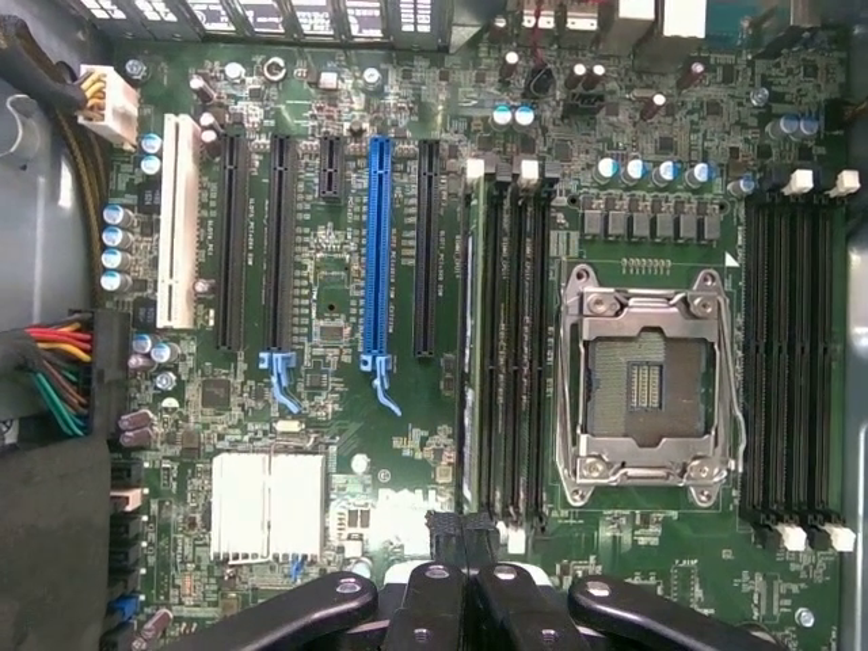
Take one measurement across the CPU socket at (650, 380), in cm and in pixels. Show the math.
Physical size ≈ 8.4 cm
Edges: (649, 484), (651, 289)
Size in pixels = √((651 − 649)² + (484 − 289)²) = 195 px
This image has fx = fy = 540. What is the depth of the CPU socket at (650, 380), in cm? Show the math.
Depth = focal length × physical size / size in pixels = 540 × 8.4 / 195 = 23.3 cm
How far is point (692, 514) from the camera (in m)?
0.231
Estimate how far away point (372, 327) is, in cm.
22.0
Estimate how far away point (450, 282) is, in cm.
23.0
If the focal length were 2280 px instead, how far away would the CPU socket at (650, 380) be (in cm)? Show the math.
Depth = focal length × physical size / size in pixels = 2280 × 8.4 / 195 = 98.2 cm
